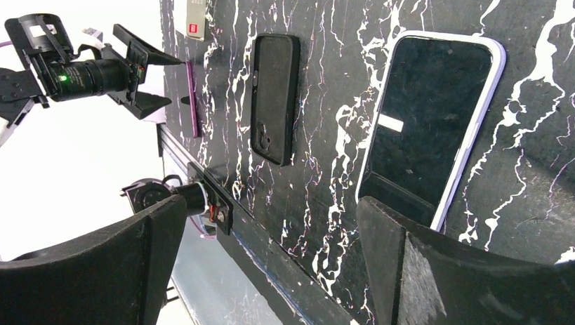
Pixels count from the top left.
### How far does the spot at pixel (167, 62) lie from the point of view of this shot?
537 mm

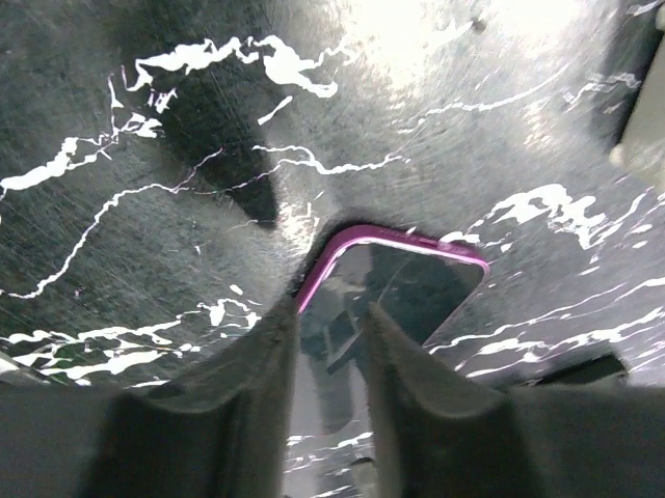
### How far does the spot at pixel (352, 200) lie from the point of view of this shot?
149 mm

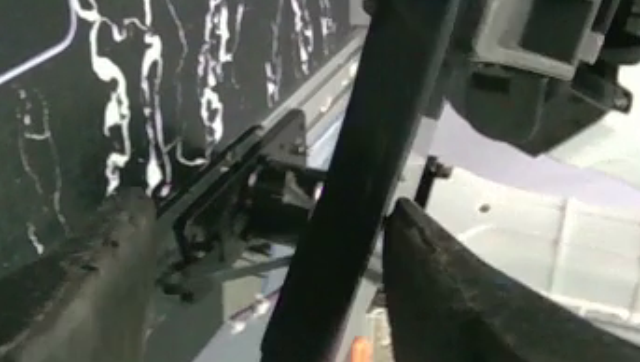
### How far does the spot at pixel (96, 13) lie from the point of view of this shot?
413 mm

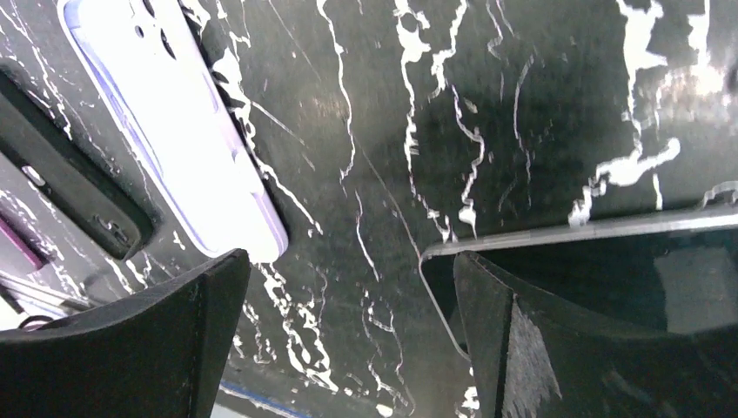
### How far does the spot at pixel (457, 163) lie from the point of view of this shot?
144 mm

